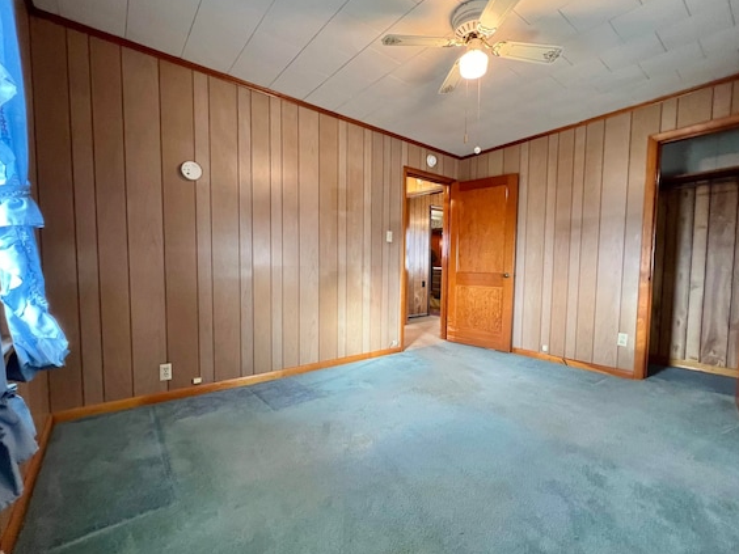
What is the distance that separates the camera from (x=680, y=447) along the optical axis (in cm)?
186

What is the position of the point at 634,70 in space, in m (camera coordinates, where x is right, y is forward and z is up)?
(1.94, 2.46, 1.51)

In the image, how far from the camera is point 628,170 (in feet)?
10.1

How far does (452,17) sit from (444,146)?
218 centimetres

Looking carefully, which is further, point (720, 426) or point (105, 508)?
point (720, 426)

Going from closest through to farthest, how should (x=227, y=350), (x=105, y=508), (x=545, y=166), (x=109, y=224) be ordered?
(x=105, y=508), (x=109, y=224), (x=227, y=350), (x=545, y=166)

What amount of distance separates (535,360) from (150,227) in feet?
12.4

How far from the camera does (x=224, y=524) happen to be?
1.34 metres

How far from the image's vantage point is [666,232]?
3.56m

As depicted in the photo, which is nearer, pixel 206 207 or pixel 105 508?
pixel 105 508

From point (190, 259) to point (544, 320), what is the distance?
351 cm

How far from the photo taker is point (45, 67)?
214cm

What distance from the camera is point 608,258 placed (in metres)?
3.20

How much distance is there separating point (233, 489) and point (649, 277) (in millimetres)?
3573

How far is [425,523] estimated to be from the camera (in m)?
1.33

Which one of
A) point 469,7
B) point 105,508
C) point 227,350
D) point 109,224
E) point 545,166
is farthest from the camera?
point 545,166

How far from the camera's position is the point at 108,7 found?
2.04 m

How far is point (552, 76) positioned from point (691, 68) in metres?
0.96

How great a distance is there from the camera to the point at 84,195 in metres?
2.26

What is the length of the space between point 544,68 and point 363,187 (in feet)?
6.00

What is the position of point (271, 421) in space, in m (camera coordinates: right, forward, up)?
(-0.64, 2.22, -0.95)

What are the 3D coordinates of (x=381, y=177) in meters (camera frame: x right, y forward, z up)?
(0.15, 3.72, 1.08)

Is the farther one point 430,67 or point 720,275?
point 720,275
